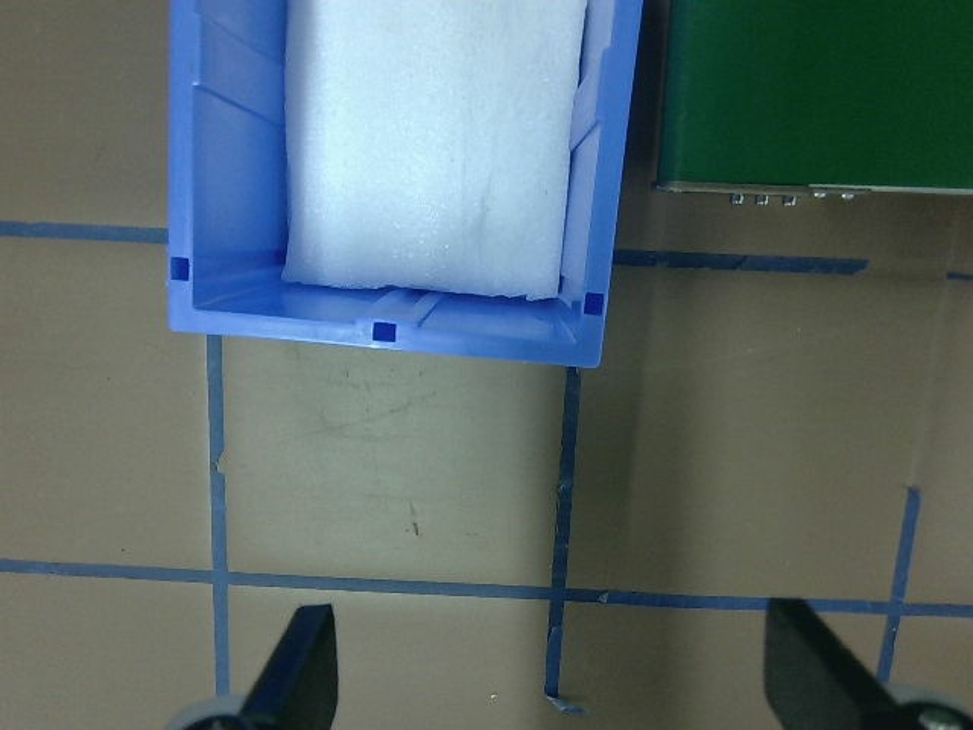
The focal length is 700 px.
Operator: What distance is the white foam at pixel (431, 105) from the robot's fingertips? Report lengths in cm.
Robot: The Euclidean distance from the gripper fingertips to the white foam at pixel (431, 105) is 32.3 centimetres.
